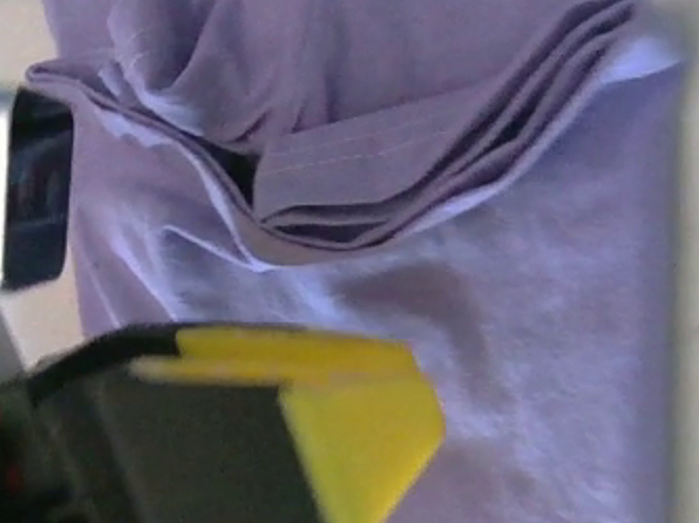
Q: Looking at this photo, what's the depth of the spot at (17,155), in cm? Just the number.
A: 17
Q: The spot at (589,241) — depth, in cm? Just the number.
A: 20
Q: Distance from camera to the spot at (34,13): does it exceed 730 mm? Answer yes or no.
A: No
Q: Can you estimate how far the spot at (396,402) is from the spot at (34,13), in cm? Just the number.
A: 27
